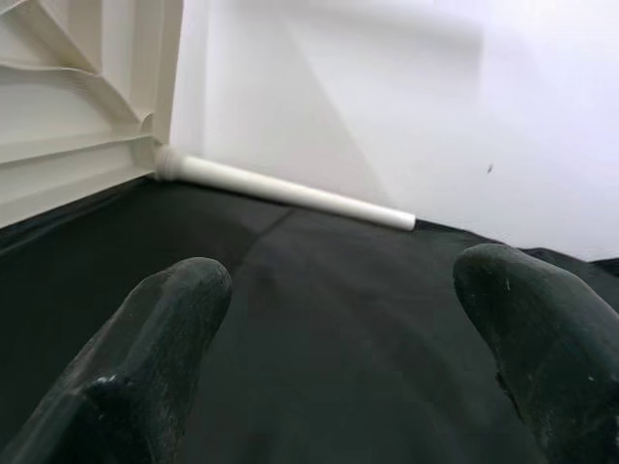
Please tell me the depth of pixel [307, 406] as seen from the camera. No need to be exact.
around 7 in

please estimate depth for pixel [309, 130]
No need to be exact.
around 23 in

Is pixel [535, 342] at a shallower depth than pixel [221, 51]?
yes

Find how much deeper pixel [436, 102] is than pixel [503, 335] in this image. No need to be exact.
around 19 in

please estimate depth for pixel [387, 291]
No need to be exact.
around 13 in

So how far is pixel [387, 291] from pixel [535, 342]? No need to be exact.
around 10 in

